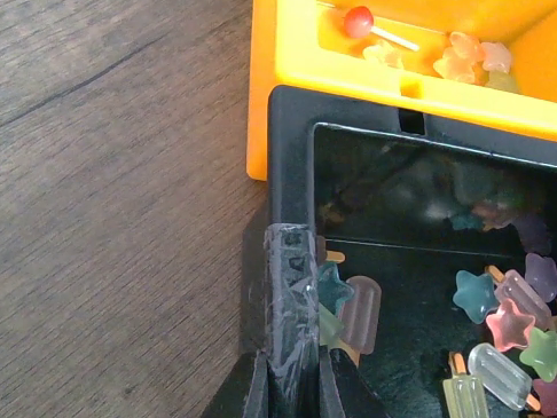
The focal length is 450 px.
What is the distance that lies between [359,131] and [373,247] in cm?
8.3

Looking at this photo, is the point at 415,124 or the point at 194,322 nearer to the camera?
the point at 415,124

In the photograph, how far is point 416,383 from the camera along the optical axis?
16.5cm

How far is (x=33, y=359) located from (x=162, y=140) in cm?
8.7

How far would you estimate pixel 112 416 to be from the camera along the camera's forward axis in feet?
0.454

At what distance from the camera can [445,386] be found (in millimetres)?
167

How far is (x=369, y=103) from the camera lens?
106 millimetres

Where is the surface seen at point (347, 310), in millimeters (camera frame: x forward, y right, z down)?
(164, 25, 37)

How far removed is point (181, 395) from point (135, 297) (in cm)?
3.6

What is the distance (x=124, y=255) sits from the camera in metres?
0.156

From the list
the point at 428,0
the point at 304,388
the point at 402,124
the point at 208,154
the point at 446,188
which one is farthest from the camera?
the point at 428,0

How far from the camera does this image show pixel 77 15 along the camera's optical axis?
183 mm

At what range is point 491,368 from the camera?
0.568 feet

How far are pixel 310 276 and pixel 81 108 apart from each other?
0.409 feet

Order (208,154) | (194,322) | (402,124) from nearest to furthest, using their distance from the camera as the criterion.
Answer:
(402,124) < (194,322) < (208,154)

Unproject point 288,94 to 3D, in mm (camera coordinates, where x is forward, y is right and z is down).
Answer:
(102, 2, -26)

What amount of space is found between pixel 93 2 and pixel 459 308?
0.642 feet

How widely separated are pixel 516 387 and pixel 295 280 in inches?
5.37

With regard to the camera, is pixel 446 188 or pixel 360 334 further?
pixel 360 334

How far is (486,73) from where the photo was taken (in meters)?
0.226

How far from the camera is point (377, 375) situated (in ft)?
0.534

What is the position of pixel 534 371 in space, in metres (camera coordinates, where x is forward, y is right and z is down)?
(0.177, 0.104, 0.066)

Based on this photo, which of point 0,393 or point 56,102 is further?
point 56,102
